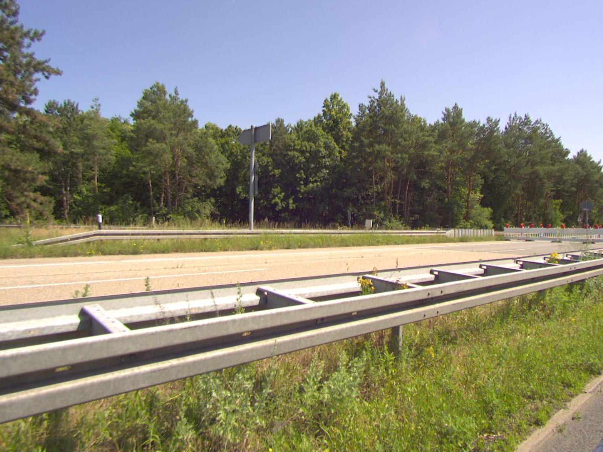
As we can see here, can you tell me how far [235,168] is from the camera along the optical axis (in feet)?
159

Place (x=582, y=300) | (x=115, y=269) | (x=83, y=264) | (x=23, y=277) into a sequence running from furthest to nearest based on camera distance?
(x=83, y=264) → (x=115, y=269) → (x=23, y=277) → (x=582, y=300)

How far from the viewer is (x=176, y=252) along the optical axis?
1483 centimetres

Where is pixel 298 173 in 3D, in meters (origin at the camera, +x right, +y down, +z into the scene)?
(-0.34, -5.71, 46.89)

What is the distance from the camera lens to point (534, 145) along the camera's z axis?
58.0 meters

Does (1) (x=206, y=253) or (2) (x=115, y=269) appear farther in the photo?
(1) (x=206, y=253)

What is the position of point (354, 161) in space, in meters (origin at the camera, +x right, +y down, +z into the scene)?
(6.03, -7.05, 47.78)

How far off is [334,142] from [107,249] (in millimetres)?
37802

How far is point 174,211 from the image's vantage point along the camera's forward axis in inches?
1731

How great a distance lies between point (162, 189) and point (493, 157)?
38746 mm

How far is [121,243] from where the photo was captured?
14.0 meters

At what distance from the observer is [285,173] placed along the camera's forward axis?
170ft

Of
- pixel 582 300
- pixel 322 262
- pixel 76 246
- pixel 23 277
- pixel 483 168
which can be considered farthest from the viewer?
pixel 483 168

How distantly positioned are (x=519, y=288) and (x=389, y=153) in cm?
3742

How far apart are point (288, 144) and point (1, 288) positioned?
139ft

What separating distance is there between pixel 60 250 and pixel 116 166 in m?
38.3

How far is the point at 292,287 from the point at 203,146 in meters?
35.5

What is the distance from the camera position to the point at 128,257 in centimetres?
1240

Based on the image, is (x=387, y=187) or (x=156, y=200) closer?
(x=156, y=200)

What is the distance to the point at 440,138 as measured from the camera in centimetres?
4863

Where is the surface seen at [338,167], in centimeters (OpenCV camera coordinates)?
(435, -659, 4871)

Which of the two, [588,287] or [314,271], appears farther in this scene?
[314,271]

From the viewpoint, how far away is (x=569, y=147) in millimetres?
61510
